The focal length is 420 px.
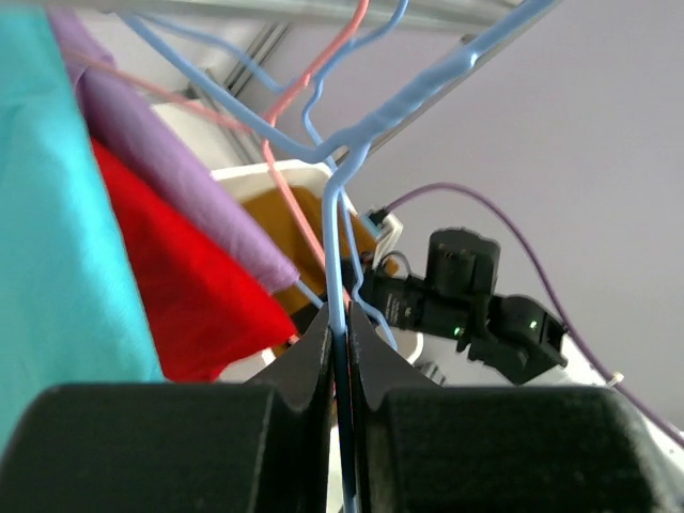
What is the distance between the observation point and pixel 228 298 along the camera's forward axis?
299mm

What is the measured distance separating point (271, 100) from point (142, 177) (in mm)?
590

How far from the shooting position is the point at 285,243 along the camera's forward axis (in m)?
0.645

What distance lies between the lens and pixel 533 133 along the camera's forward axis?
0.634 meters

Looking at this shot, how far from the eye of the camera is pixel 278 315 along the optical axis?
314 mm

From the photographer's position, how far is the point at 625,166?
1.930 ft

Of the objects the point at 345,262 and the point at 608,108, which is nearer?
the point at 345,262

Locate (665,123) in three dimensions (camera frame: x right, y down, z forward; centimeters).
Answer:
(42.3, -18.1, 54.7)

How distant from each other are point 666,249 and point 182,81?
2.766ft

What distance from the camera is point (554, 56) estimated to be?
580mm

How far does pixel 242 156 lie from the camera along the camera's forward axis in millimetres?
781

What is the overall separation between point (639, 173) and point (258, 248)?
0.556 m

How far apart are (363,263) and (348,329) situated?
347 millimetres

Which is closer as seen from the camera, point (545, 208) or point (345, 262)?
point (345, 262)

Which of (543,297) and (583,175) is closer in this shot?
(583,175)

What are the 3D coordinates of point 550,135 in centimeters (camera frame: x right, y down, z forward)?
(30.9, -18.8, 62.3)

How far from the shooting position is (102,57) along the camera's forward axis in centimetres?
30.3
